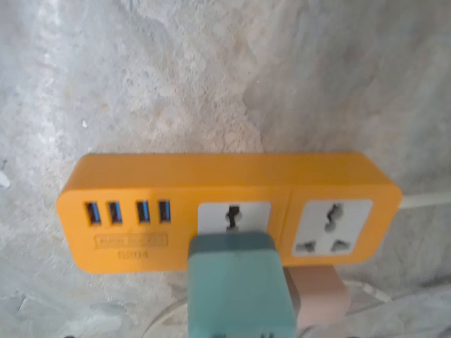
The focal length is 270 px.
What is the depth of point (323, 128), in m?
0.141
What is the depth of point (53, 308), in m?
0.198
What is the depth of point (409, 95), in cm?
13.5
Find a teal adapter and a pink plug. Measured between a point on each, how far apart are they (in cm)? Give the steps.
Teal adapter: pixel (238, 294), depth ≈ 10.3 cm
Pink plug: pixel (321, 294), depth ≈ 14.4 cm
Difference across the image ≈ 5.1 cm
Depth difference = 14.4 - 10.3 = 4.1 cm
Distance = √(difference across the image² + depth difference²) = √(5.1² + 4.1²) = 6.5 cm
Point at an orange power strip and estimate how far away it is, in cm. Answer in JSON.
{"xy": [228, 212], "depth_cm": 12.6}
